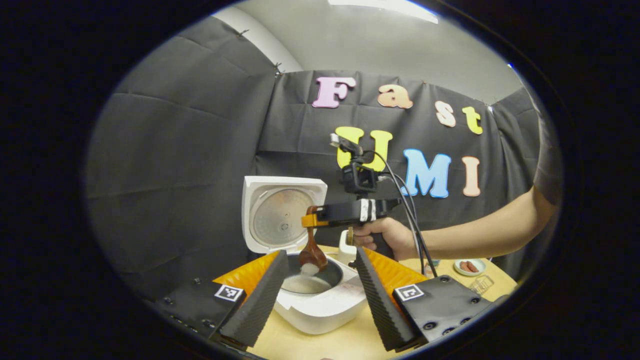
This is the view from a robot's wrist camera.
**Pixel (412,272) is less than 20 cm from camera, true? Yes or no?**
Yes.

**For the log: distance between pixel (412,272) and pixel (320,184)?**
39.7 cm.

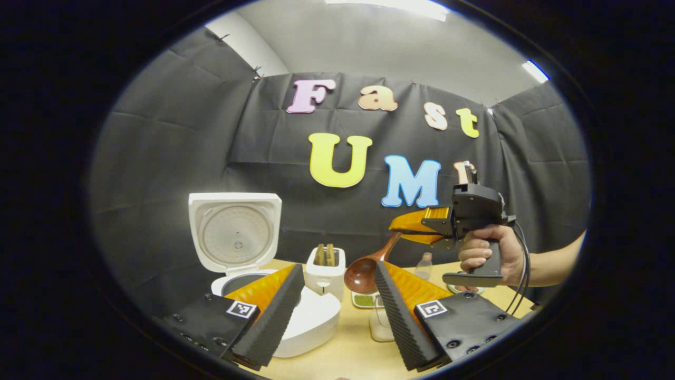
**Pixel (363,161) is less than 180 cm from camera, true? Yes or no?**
Yes.

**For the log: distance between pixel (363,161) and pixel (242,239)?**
75.5 cm.

